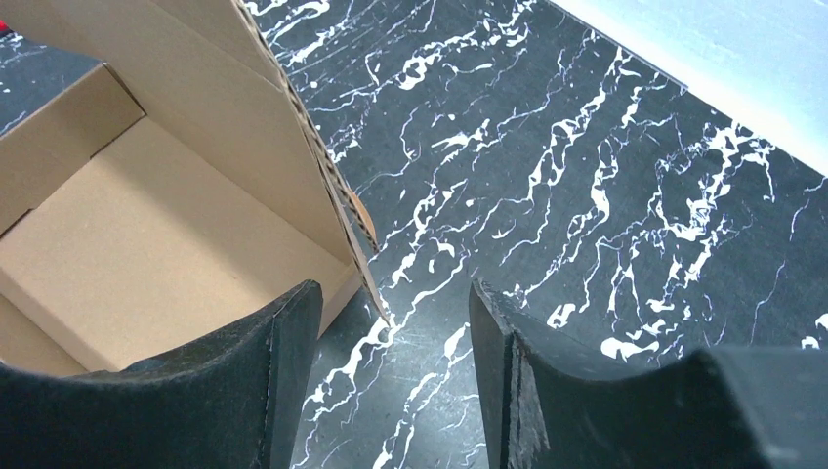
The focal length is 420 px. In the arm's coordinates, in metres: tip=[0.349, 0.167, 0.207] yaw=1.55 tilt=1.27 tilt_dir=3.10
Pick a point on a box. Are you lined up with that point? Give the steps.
Box: pixel (180, 202)
Spot straight below the gripper: (388, 357)
Offset right in the picture ≈ -0.177 m
Offset up in the picture ≈ 0.125 m
Picture right, in the arm's axes = (cos(yaw), sin(yaw)) = (cos(1.55), sin(1.55)) = (0.021, 1.000)
Picture up, in the arm's axes = (-sin(yaw), cos(yaw)) = (-1.000, 0.021)
Move = offset right × picture right + offset up × picture up = -0.177 × (0.021, 1.000) + 0.125 × (-1.000, 0.021) = (-0.129, -0.174) m
New position = tip + move = (0.349, 0.167) + (-0.129, -0.174) = (0.220, -0.007) m
Length of the move = √((-0.129)² + (-0.174)²) = 0.217 m
Lined up (within 0.02 m)? 0.217 ≥ 0.02, so no
